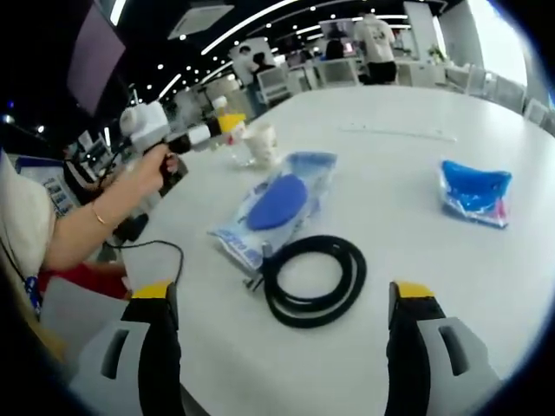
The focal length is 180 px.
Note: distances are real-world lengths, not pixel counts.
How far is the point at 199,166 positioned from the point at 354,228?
1.784 ft

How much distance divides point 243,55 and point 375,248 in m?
3.75

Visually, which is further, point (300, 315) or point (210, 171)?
point (210, 171)

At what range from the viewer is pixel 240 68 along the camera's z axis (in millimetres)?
2690

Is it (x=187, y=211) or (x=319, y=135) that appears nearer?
(x=187, y=211)

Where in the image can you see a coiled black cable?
(312, 279)

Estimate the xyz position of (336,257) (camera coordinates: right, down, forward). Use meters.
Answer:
(0.060, 0.059, 0.191)

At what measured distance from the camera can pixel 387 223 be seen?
196 mm

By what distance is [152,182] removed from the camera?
0.22m

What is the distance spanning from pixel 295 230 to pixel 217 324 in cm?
15.3

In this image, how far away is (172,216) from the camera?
0.40m

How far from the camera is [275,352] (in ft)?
0.44

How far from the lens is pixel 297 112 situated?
2.125 feet

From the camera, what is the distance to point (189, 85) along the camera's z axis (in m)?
4.00

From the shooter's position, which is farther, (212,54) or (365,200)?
(212,54)

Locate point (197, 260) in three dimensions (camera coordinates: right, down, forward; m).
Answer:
(-0.133, 0.089, 0.260)

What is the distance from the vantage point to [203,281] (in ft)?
0.74

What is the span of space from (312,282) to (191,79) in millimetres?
5858
